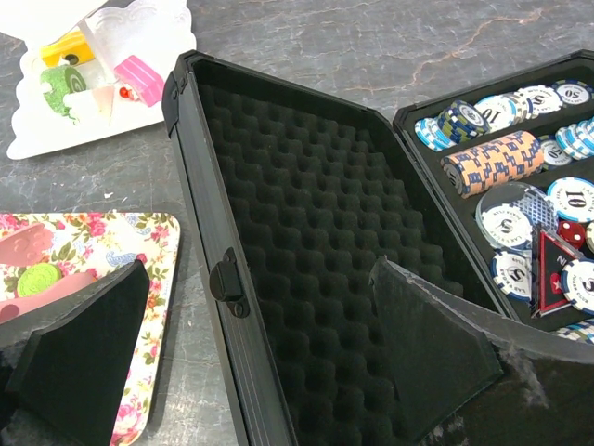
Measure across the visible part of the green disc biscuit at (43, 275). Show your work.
Real size ≈ 4.5 cm
Opposite edges: (17, 288), (58, 268)
Size in the image = √((58 - 17)² + (288 - 268)²) = 46 px
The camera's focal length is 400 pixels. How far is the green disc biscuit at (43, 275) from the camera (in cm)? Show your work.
Depth = focal length × real size / size in the image = 400 × 4.5 / 46 = 39.1 cm
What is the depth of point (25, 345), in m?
0.07
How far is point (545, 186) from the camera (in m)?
0.32
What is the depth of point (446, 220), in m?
0.32
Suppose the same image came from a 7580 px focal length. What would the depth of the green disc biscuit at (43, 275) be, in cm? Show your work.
Depth = focal length × real size / size in the image = 7580 × 4.5 / 46 = 741.5 cm
